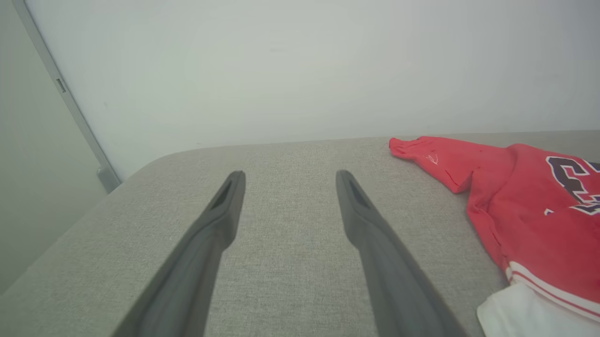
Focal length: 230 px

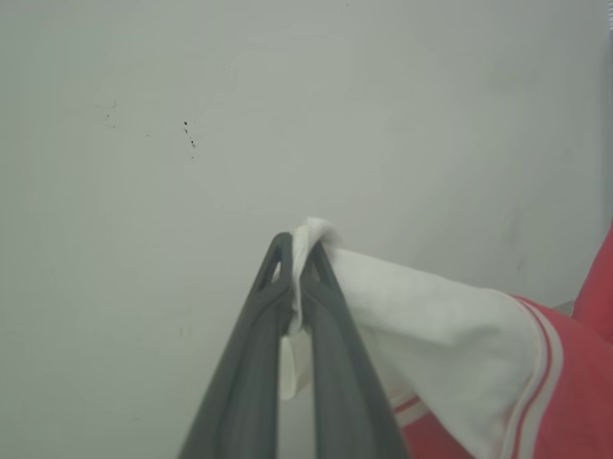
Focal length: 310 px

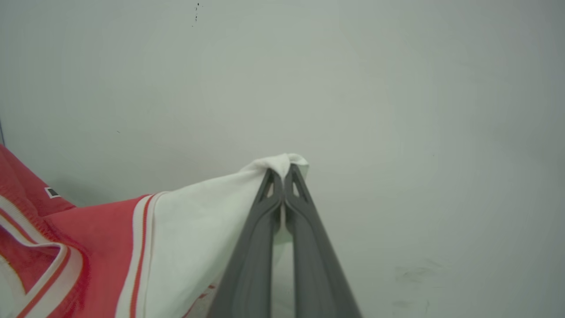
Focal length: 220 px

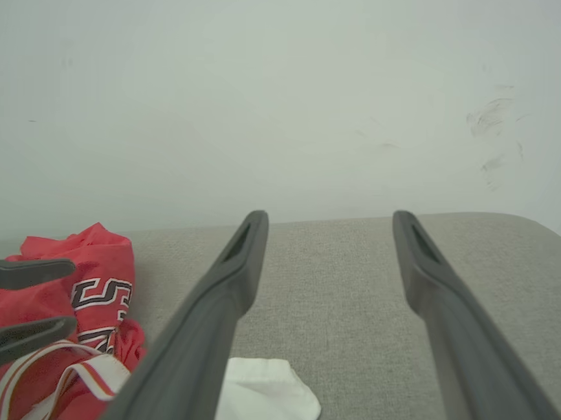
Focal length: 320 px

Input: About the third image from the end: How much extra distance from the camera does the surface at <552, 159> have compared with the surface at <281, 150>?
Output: About 228 mm.
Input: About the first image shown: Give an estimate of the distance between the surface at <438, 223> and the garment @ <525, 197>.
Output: About 95 mm.
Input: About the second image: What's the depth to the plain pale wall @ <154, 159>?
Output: About 397 mm.
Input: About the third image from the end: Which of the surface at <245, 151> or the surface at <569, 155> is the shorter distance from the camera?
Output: The surface at <245, 151>.
